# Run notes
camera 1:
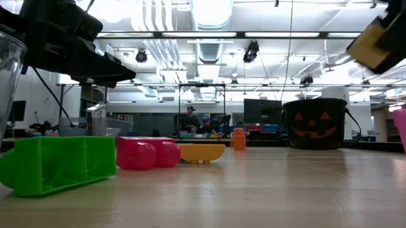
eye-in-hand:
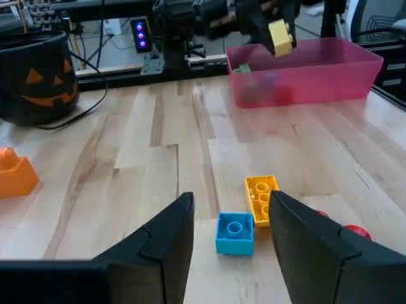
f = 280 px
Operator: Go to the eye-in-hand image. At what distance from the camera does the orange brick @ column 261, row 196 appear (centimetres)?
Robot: About 27.0 centimetres
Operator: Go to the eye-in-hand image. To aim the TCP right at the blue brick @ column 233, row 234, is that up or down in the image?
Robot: Down
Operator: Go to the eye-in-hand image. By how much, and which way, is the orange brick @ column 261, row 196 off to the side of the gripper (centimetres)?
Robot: Right: 4.1 centimetres
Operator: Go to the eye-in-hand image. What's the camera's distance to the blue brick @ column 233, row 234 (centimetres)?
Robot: About 23.4 centimetres
